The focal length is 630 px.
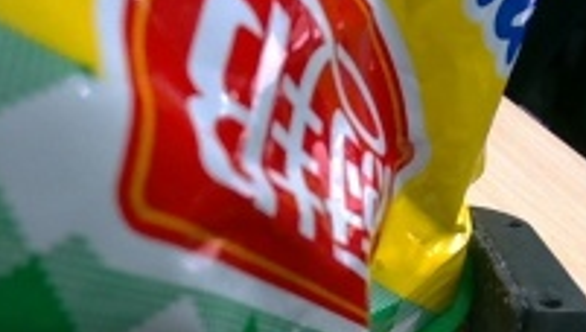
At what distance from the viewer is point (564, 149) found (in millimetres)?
516

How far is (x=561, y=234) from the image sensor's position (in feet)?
1.291

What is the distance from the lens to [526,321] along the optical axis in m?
0.078

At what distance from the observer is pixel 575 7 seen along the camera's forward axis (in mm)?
1776

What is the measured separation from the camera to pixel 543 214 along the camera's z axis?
0.405 meters

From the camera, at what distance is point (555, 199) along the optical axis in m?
0.432
